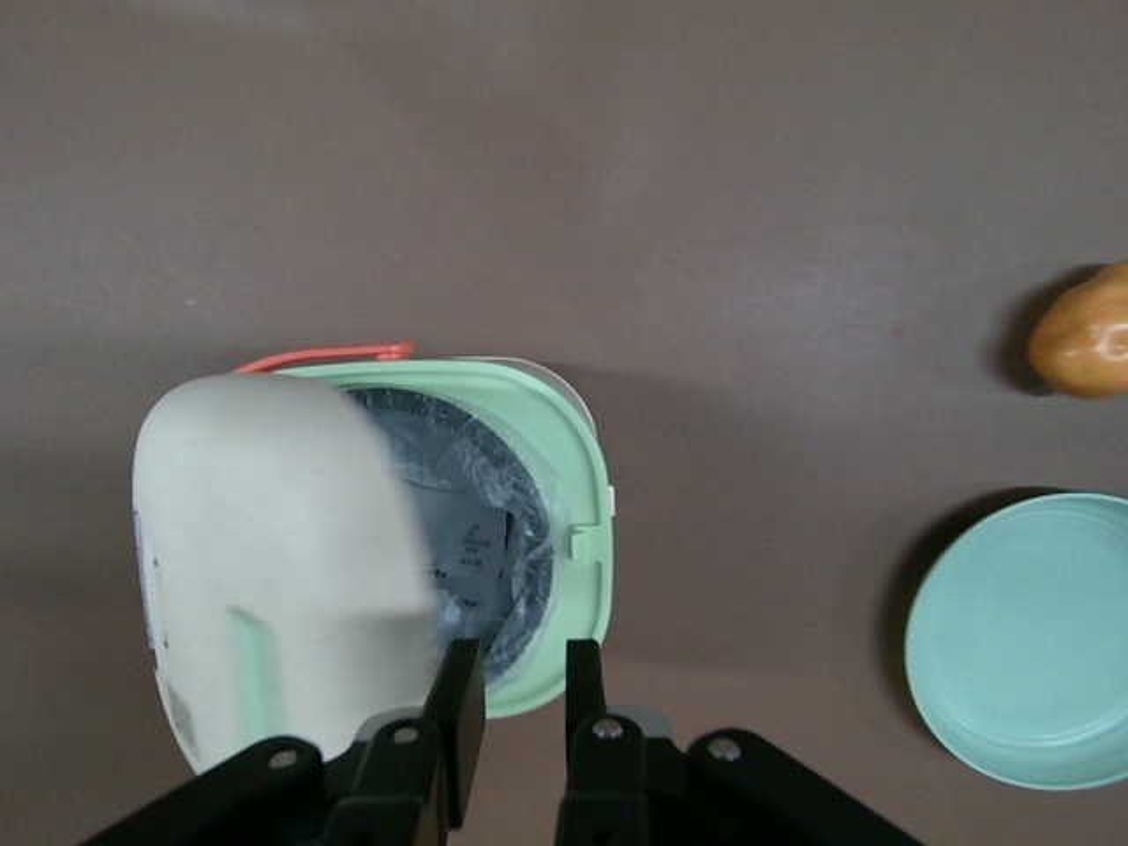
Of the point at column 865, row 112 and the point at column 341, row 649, the point at column 341, row 649 is higher.
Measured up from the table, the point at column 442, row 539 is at 7 inches.
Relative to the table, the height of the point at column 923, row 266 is 0 inches.
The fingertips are 12 inches off the table.
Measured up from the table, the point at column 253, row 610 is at 11 inches.
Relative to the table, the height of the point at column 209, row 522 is 11 inches.
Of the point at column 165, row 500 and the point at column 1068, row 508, the point at column 165, row 500 is higher.
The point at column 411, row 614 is 11 inches above the table.
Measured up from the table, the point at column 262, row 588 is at 11 inches.
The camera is 17 inches above the table.
